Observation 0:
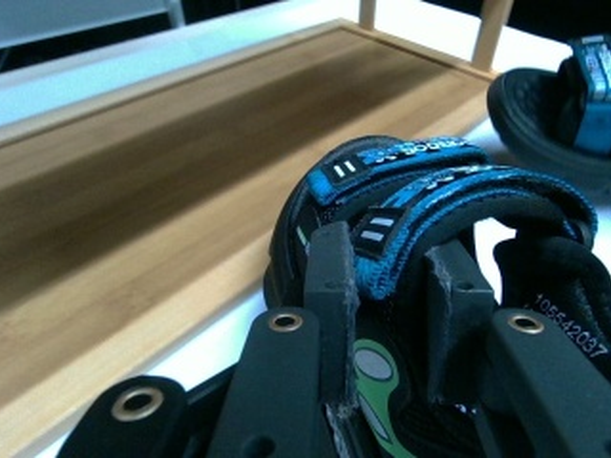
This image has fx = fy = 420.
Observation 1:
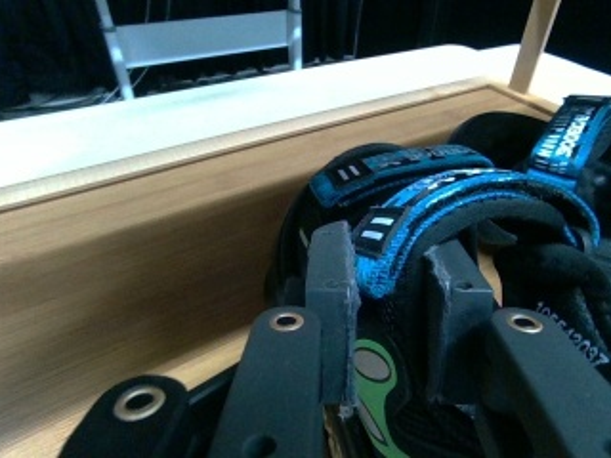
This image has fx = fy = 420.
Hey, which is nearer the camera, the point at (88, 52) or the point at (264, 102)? the point at (264, 102)
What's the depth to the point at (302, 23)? 200 cm
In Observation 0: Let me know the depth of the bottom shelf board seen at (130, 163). 27 cm
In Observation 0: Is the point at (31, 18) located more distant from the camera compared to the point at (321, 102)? yes
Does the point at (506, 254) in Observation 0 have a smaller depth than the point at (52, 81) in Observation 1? yes
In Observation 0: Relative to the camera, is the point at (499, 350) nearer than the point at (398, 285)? yes
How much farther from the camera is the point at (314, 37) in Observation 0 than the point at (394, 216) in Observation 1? 34 cm
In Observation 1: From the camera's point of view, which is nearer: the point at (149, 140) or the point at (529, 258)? the point at (529, 258)
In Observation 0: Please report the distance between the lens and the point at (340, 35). 43 cm
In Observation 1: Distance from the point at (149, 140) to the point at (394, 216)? 27 cm
